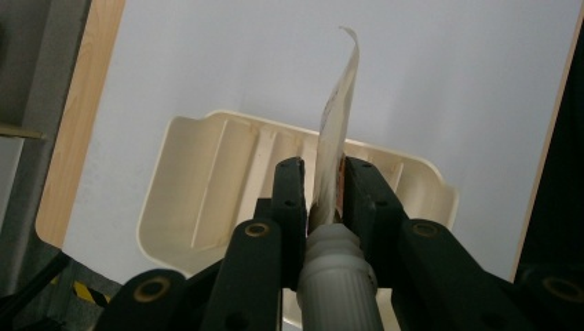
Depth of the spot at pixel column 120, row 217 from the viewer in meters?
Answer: 0.378
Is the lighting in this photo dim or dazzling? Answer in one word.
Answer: Dim
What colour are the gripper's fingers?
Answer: Black
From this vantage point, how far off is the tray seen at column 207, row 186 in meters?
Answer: 0.273
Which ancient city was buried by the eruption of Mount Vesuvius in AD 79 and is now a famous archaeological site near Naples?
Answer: The city was Pompeii.
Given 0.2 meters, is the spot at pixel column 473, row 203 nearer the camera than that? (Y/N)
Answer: N
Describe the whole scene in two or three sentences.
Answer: A black gripper holds a thin, pale, flat item edge-on above a cream plastic tray. The tray has raised ridges inside and rests on a pale tabletop with a wood-coloured edge. Part of the darker floor is visible at the left, with a bit of yellow and black striped marking.
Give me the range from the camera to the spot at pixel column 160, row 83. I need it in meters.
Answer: 0.371
